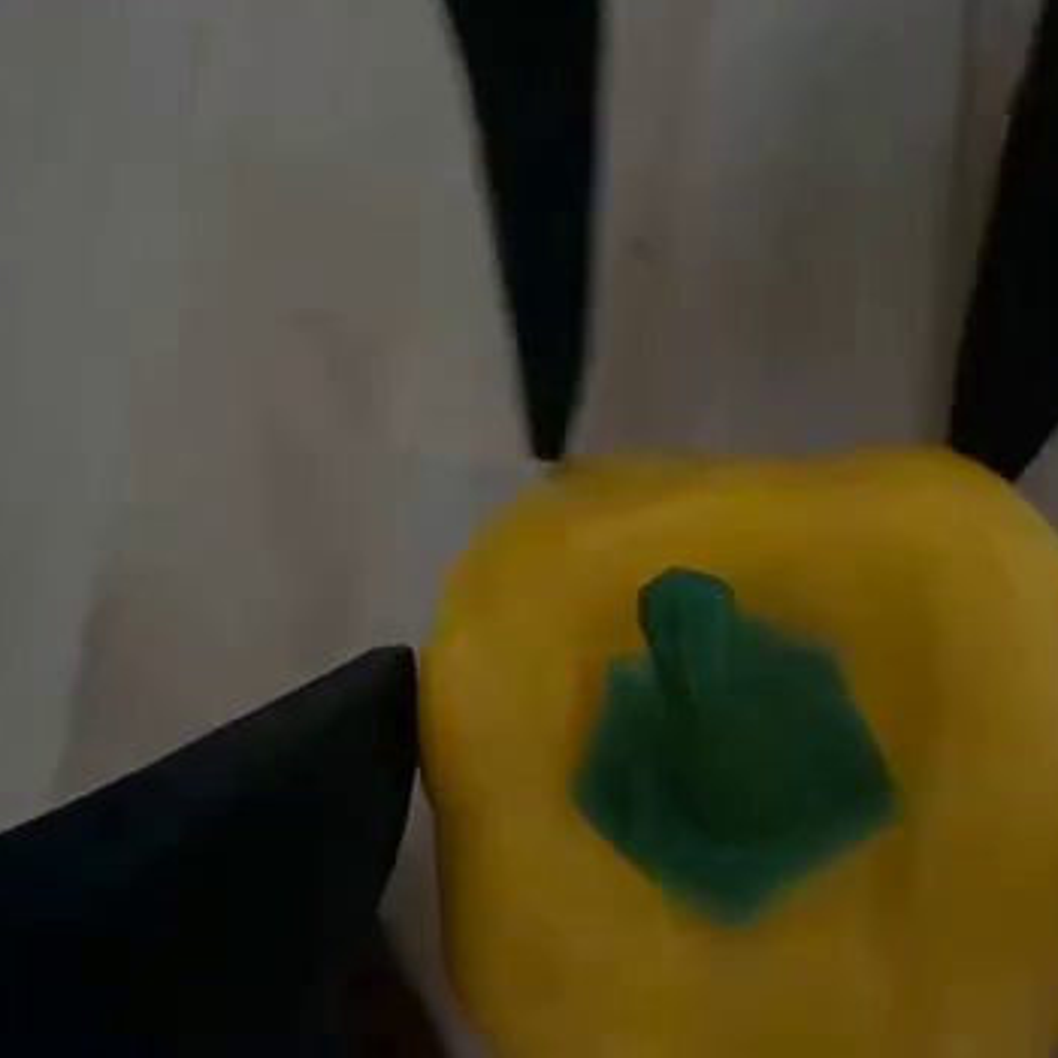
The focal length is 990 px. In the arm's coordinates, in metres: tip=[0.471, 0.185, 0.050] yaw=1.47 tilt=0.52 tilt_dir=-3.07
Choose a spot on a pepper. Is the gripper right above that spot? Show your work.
Pepper: pixel (772, 790)
Spot straight below the gripper: (764, 687)
Offset right in the picture ≈ 0.001 m
Offset up in the picture ≈ -0.010 m
Picture right, in the arm's axes = (cos(yaw), sin(yaw)) = (cos(1.47), sin(1.47)) = (0.101, 0.995)
Picture up, in the arm's axes = (-sin(yaw), cos(yaw)) = (-0.995, 0.101)
Move = offset right × picture right + offset up × picture up = 0.001 × (0.101, 0.995) + (-0.010) × (-0.995, 0.101) = (0.010, 0.000) m
Target = tip + move = (0.471, 0.185) + (0.010, 0.000) = (0.481, 0.185) m
Distance to move = √(0.010² + 0.000²) = 0.010 m
Lined up (within 0.02 m)? 0.010 < 0.02, so yes
